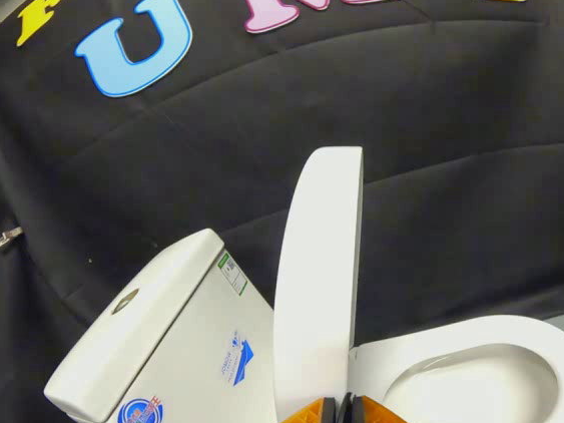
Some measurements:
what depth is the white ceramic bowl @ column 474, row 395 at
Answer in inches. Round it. 16
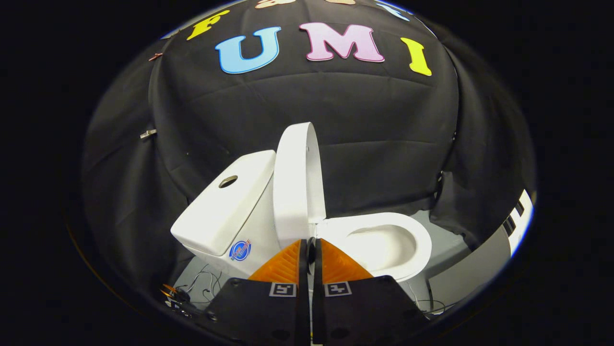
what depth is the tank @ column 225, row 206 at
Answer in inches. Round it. 9
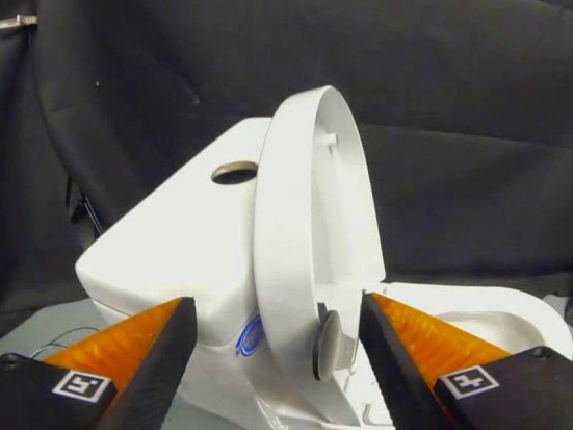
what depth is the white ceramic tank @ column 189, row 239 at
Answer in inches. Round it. 9
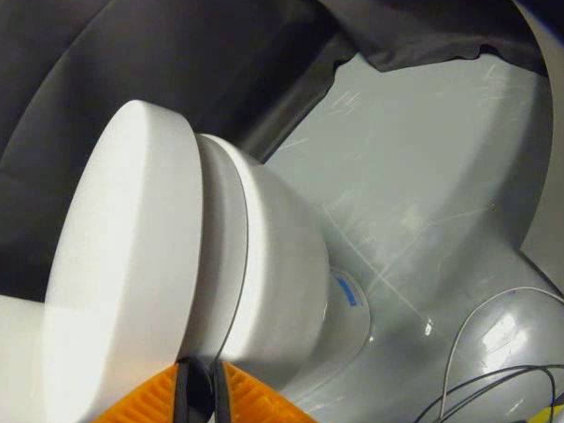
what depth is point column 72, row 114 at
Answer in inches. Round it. 20
